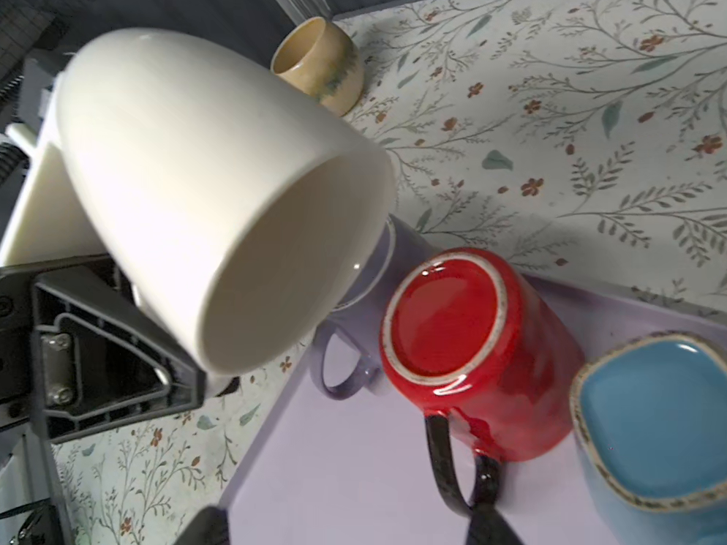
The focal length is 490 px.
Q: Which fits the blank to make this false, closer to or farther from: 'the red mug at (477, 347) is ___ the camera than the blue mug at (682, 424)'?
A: closer to
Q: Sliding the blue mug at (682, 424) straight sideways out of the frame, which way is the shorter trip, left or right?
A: right
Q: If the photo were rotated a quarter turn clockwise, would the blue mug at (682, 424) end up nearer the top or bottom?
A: bottom
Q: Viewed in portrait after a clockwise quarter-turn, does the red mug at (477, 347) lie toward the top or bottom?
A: bottom
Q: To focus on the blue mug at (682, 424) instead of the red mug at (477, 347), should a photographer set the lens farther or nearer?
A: nearer
